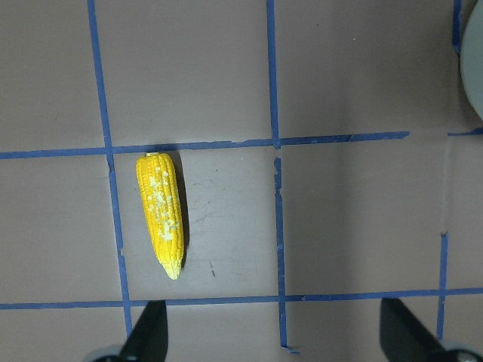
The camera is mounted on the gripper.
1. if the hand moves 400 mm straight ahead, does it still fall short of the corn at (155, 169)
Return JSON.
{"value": false}
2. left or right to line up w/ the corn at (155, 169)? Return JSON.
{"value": "left"}
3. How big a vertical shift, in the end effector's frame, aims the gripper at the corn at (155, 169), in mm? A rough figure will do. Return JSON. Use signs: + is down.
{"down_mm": -41}
